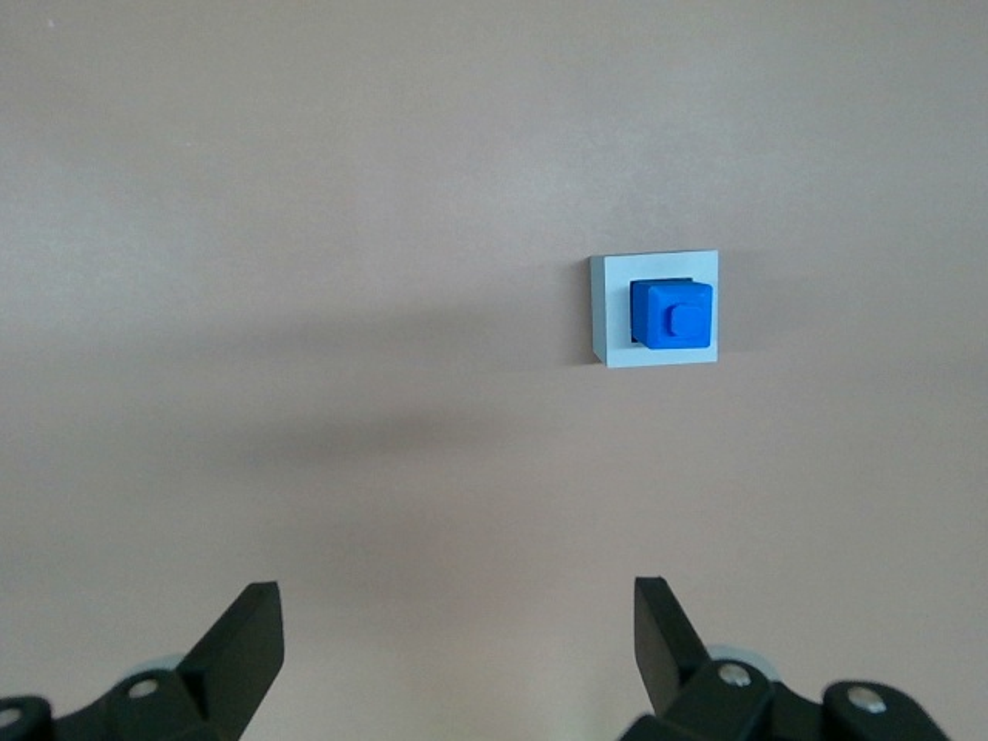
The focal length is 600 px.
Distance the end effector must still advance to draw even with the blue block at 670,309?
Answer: 273 millimetres
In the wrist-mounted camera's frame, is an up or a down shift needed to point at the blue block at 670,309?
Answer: Up
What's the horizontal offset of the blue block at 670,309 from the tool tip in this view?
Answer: Right 128 millimetres
